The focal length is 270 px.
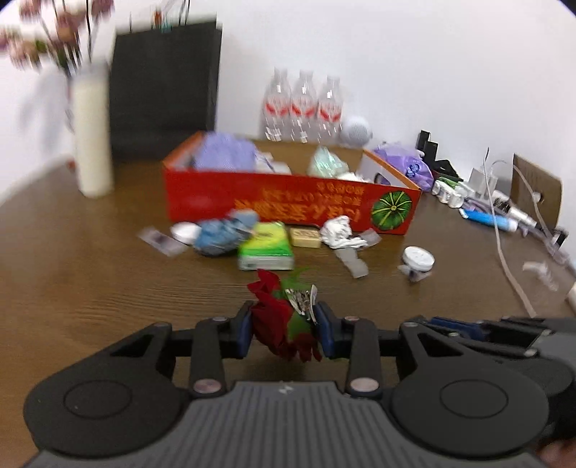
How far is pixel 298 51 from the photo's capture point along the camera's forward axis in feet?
1.76

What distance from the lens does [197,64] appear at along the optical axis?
0.44 metres

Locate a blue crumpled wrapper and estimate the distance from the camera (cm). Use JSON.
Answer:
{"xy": [223, 234], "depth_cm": 25.4}

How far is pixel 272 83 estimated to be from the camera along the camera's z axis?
1.793 ft

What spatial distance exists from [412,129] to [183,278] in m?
0.72

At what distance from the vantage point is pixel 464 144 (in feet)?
2.27

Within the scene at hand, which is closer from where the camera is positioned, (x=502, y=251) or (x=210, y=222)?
(x=210, y=222)

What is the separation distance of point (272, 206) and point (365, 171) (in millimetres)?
265

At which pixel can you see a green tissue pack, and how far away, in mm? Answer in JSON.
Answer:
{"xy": [264, 248], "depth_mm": 254}

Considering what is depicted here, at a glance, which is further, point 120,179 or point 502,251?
point 120,179

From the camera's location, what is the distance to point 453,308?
0.23 meters

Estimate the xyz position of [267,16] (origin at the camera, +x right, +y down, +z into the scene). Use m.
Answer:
(-0.048, -0.541, 0.478)

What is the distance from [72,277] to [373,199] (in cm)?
35.2

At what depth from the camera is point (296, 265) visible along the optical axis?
270 millimetres

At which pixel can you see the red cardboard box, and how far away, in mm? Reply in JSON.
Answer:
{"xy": [288, 201], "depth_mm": 311}

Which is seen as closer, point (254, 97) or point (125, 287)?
point (125, 287)

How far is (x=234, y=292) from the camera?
0.23 metres

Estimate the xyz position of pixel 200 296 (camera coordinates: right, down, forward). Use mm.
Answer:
(-74, 47, 217)

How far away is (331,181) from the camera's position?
0.30m

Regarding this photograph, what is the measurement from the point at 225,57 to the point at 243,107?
0.14 metres
